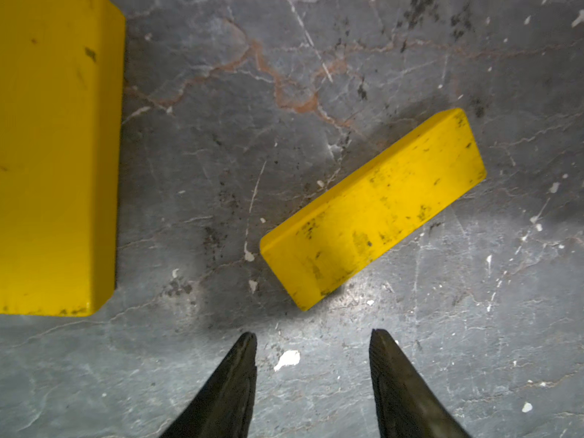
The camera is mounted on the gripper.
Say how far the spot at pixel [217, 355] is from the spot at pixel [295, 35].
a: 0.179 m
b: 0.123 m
b: 0.123 m
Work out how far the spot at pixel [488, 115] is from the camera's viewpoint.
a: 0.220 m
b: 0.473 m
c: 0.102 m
c: 0.102 m
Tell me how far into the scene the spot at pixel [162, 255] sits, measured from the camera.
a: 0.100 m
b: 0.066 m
a: 0.100 m
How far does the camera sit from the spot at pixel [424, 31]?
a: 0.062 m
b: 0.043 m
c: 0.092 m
c: 0.092 m
